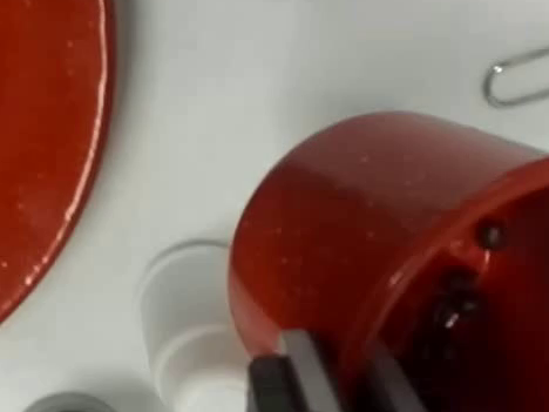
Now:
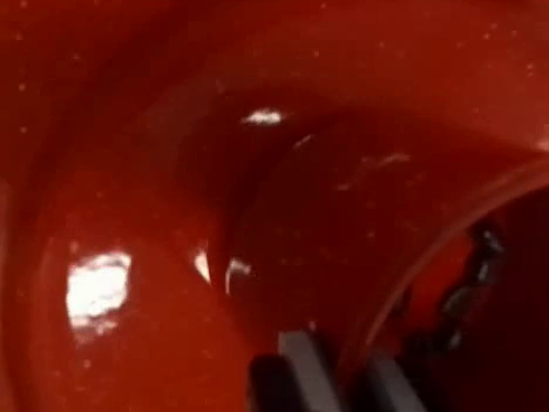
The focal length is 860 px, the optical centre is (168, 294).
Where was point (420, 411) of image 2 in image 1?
on the gripper
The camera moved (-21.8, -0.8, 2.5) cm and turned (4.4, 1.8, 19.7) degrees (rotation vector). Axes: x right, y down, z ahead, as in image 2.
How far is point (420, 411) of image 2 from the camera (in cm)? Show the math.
Same point in image 1: it moves with the camera, so can't triangulate
Depth ~ 13.6 cm
